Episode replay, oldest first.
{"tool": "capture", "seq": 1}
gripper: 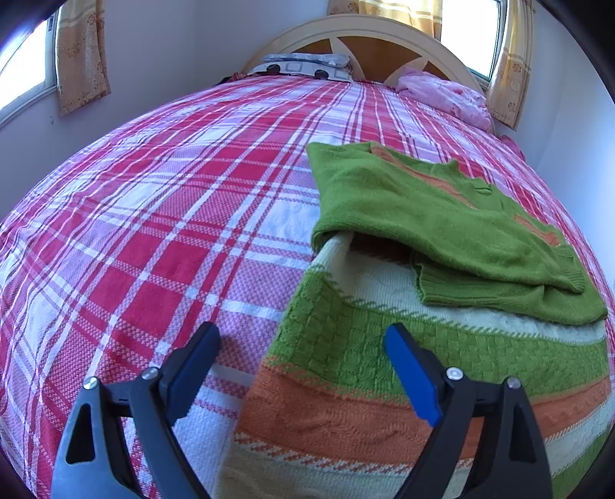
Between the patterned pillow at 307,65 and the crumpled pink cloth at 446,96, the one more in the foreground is the crumpled pink cloth.
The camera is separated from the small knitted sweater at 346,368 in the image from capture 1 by 0.098 m.
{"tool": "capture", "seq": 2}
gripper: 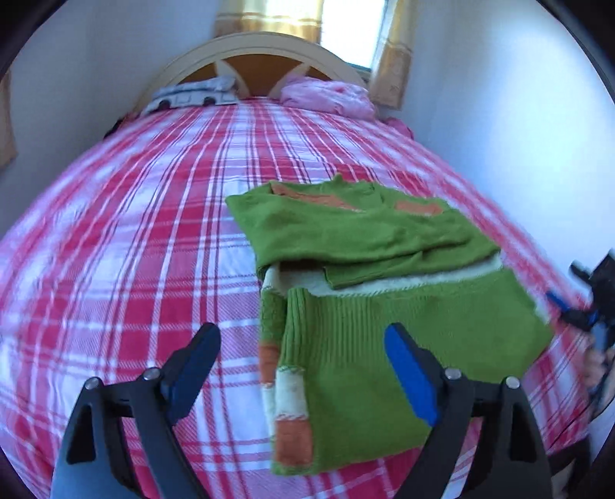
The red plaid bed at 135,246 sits 0.243 m from the camera.
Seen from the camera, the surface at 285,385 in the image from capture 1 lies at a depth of 0.087 m.
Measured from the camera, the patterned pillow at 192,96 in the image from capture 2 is 0.977 m away.
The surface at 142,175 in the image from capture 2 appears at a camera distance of 0.369 m.
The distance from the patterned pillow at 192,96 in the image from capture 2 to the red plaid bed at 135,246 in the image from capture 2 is 1.239 m.
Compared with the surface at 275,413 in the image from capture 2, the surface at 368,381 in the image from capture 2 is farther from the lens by 0.024 m.
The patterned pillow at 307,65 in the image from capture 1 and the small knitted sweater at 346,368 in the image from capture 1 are 1.418 m apart.
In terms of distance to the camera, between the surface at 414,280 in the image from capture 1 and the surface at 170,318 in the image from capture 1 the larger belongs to the surface at 414,280 in the image from capture 1.
